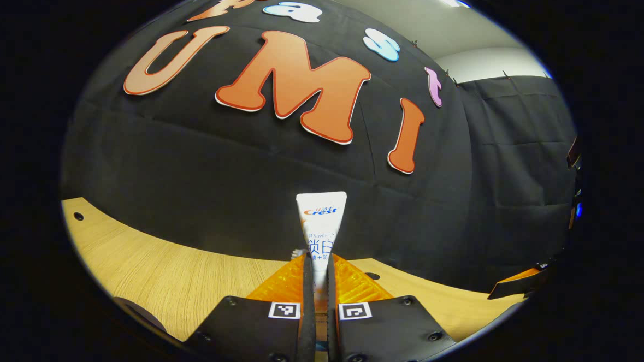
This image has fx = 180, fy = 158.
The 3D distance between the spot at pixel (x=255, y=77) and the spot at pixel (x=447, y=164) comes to 0.956 m.
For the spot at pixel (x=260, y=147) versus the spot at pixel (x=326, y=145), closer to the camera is the spot at pixel (x=260, y=147).
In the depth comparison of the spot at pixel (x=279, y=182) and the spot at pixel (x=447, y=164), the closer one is the spot at pixel (x=279, y=182).
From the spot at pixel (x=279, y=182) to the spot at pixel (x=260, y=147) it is 0.115 m.
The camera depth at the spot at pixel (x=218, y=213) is 0.391 m.
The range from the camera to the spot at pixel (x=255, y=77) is 0.342 m.
